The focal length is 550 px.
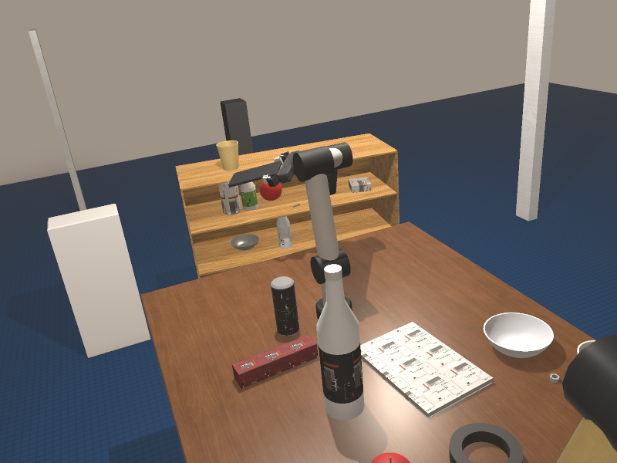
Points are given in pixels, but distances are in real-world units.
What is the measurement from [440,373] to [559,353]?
0.858 ft

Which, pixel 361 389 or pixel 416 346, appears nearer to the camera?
pixel 361 389

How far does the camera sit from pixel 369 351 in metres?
1.186

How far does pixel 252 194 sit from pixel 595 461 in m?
1.590

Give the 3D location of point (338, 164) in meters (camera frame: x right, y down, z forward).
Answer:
(0.075, -0.169, 1.400)

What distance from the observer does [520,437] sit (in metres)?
0.953

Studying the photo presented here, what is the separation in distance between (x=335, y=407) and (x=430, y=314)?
39.9 centimetres

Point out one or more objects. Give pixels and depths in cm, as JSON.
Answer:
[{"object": "bottle", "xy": [339, 351], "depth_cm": 96.3}, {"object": "can", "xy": [284, 305], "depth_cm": 124.7}, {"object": "bowl", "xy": [518, 334], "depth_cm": 120.0}, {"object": "book", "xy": [423, 369], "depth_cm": 111.7}]

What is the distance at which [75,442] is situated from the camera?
6.238 feet

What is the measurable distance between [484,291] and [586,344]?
0.379 meters

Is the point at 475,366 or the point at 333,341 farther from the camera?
the point at 475,366

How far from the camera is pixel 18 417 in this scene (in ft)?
6.715

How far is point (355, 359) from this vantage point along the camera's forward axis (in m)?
0.984

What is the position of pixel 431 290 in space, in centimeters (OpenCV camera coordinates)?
(31.3, 15.0, 140.8)

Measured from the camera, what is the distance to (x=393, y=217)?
2079mm

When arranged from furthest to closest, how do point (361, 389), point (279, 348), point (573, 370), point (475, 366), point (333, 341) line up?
point (279, 348) → point (475, 366) → point (361, 389) → point (333, 341) → point (573, 370)

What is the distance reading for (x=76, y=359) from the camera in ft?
7.666

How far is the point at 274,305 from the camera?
1.259 meters
